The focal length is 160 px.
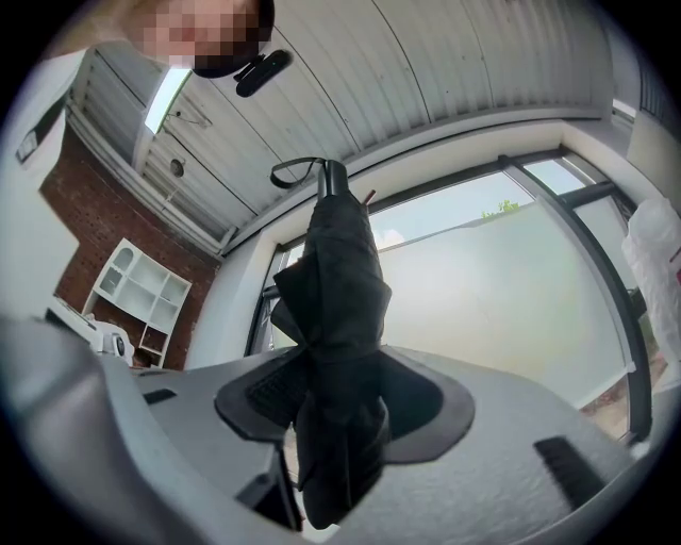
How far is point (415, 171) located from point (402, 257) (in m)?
0.78

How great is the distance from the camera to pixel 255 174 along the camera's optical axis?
4.923 feet

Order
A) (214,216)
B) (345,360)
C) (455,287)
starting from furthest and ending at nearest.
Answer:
(214,216) → (455,287) → (345,360)

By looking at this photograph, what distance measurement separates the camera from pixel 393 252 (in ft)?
3.69

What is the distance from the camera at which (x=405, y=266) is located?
101.4 cm

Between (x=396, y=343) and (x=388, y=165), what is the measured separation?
1310 millimetres

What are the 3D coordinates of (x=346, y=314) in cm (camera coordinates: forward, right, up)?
(8.5, 0.2, -2.5)

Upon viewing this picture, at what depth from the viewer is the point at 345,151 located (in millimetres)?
1336

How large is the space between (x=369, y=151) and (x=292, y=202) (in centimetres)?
93.0

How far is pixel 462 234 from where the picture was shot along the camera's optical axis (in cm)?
89.7

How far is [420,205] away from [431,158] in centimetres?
41.5

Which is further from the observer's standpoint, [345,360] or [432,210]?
[432,210]

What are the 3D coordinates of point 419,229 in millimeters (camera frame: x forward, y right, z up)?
(1115, 580, 293)

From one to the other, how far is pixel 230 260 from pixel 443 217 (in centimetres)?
256.6

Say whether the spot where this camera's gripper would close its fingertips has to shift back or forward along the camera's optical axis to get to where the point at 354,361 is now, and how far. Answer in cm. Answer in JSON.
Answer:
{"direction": "back", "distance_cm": 2.8}

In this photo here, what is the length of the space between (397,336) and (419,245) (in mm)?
623

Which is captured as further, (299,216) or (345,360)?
(299,216)

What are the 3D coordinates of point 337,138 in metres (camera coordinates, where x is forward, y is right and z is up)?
(1.238, -0.038, 1.188)

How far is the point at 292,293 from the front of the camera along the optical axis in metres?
0.09

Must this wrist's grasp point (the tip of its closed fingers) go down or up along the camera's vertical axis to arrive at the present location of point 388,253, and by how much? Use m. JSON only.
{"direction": "up", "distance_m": 0.161}

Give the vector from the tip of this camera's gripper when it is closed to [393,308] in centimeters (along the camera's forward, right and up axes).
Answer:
(81.1, 31.2, -18.2)

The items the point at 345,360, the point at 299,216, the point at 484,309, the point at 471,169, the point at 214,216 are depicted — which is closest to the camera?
the point at 345,360

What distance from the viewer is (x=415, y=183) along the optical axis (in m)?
1.27

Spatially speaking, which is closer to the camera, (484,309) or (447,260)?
(484,309)

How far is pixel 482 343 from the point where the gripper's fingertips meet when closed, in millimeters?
868

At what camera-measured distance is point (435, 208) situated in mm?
1137

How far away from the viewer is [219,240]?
2302 millimetres
